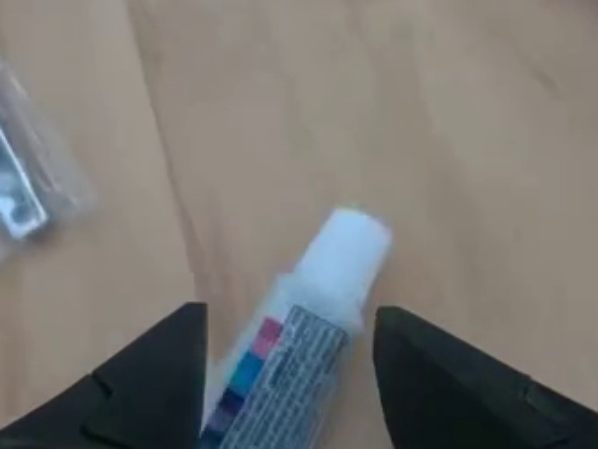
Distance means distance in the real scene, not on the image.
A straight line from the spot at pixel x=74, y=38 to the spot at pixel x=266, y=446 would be 15 cm long.
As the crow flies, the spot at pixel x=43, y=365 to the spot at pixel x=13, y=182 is 6 cm.
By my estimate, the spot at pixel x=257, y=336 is 12 cm from the camera.
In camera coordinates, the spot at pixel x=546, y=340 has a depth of 13 cm.
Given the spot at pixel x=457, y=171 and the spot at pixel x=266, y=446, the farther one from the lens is the spot at pixel x=457, y=171.
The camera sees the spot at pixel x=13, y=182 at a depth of 16 cm.
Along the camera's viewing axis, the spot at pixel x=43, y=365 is 14 cm out.
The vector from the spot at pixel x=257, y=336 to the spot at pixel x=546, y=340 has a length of 6 cm.
